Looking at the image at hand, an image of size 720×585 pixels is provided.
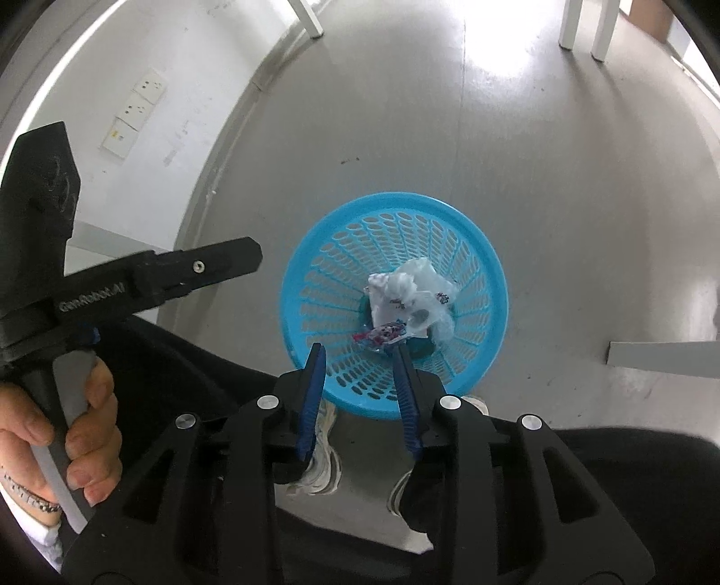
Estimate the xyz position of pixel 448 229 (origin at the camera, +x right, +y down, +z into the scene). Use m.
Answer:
(0.102, -0.070, 0.299)

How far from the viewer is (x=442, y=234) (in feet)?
1.065

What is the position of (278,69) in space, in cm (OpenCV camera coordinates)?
(-30.6, -84.1, 77.4)

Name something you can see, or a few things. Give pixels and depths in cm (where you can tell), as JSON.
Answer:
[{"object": "wall", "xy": [149, 62]}, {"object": "blue basket", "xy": [395, 310], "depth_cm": 43.7}]

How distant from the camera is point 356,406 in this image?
0.281 m

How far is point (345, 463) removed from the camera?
45.0 cm

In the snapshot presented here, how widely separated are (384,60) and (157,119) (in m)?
0.685

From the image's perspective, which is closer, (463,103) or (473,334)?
(473,334)

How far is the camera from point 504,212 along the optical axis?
478mm

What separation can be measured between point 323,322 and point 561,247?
1.532 ft

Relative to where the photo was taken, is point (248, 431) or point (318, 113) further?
point (318, 113)

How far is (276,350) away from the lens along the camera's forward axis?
1.906ft

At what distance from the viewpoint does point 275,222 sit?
0.643 metres

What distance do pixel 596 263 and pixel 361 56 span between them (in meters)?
0.884

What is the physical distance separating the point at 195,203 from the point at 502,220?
829 mm

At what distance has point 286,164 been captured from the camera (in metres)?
0.665

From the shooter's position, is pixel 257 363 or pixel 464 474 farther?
pixel 257 363

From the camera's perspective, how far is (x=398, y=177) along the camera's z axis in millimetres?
559
